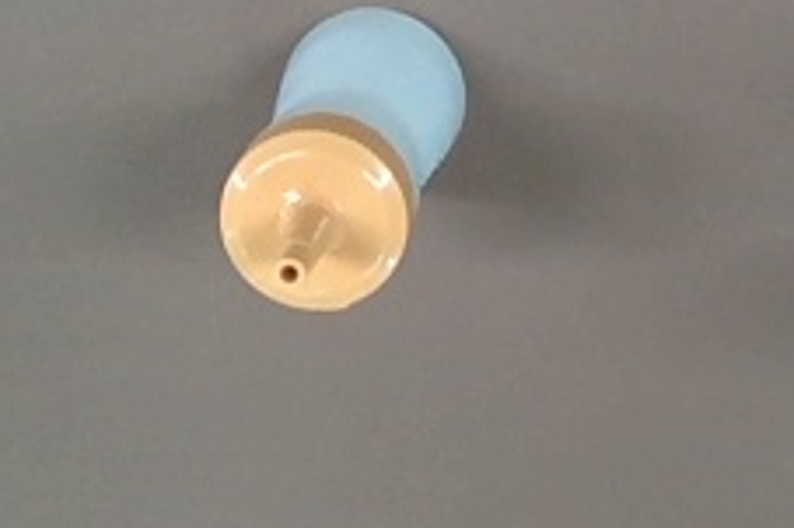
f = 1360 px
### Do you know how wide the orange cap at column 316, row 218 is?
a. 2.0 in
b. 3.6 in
a. 2.0 in

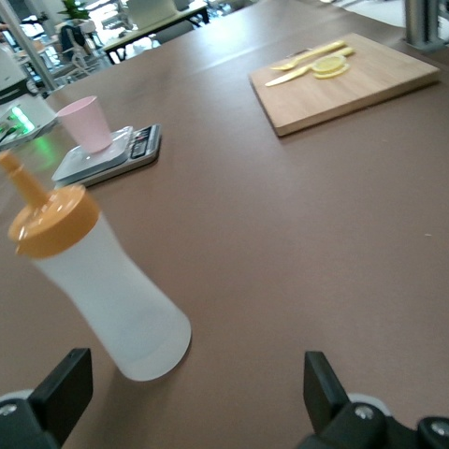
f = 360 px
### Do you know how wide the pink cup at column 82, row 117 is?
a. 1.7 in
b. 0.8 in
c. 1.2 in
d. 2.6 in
d. 2.6 in

